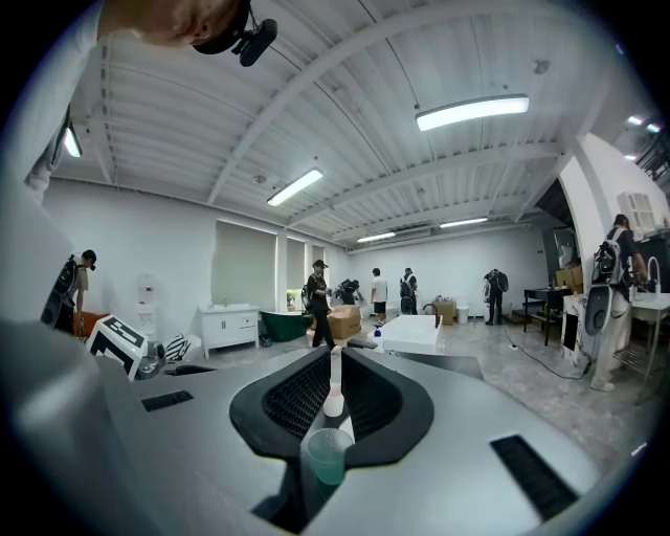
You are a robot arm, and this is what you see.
Prompt: Quick one: depth of the spot at pixel [370, 245] (feet)?
Response: The depth is 16.3 feet.

Prompt: what's the real distance the spot at pixel [370, 245] to the spot at pixel [437, 341]
Answer in feet.
Response: Straight line: 12.8 feet.

Prompt: How far into the scene is the spot at pixel [278, 144], counting from the camera (feet)?
Response: That's 5.4 feet.

Prompt: How much deeper does the spot at pixel [422, 199] sit in the image than the spot at pixel [322, 168] (feet)?
Response: 2.7 feet more distance.

Prompt: When you look at this photo, can you tell me which of the two, the spot at pixel [342, 252] or the spot at pixel [437, 341], is positioned farther away from the camera that took it?
Response: That would be the spot at pixel [342, 252].

Prompt: From the camera's point of view, is the spot at pixel [253, 307] more than 6 feet away?
Response: yes

